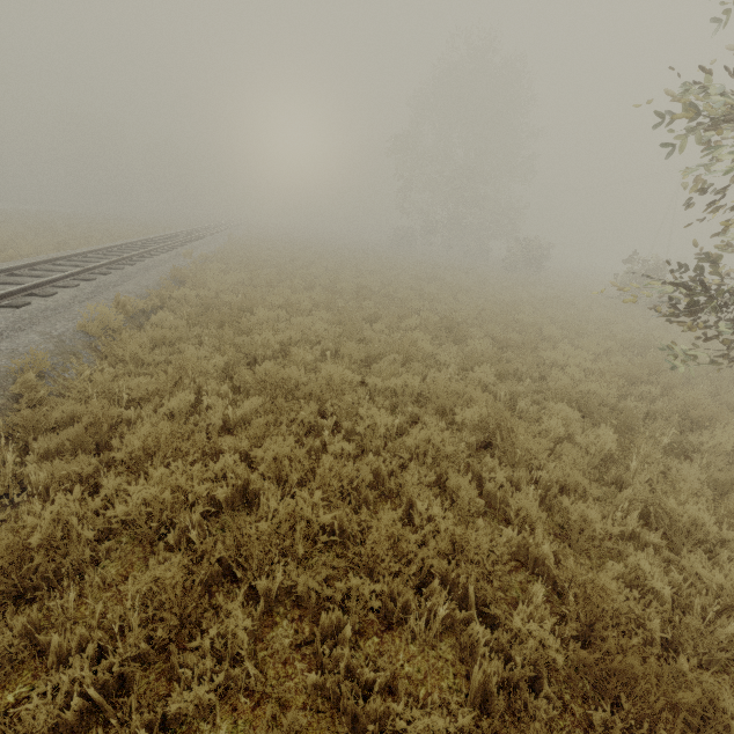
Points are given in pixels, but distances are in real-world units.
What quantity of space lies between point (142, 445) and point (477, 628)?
383cm

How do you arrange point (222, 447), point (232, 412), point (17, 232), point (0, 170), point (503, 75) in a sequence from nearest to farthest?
point (222, 447), point (232, 412), point (17, 232), point (503, 75), point (0, 170)

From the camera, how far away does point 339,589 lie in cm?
316

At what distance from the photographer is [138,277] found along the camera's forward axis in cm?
1253

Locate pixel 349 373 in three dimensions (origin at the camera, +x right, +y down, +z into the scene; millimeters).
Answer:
(-321, 117, 6618)

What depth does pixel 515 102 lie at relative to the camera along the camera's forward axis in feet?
106

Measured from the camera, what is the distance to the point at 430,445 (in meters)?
4.94

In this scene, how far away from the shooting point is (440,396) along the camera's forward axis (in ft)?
22.0

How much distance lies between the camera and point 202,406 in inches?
217

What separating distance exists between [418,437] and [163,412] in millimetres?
3839

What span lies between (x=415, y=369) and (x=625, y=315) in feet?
41.1

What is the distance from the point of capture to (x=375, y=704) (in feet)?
7.56

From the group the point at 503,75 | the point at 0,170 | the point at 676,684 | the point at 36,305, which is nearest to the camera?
the point at 676,684

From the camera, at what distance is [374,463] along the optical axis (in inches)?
182

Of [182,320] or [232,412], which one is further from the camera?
[182,320]

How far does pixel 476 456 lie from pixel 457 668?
9.95ft

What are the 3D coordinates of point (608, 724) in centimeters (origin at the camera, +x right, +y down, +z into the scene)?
(152, 225, 232)

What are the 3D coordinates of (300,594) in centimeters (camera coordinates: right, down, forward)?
(-55, 187, 304)

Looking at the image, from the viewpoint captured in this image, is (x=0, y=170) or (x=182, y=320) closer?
(x=182, y=320)

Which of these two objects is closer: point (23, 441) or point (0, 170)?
point (23, 441)

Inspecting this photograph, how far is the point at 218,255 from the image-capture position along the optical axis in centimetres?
2027

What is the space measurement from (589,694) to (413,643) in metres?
1.26

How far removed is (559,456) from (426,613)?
3.63 m
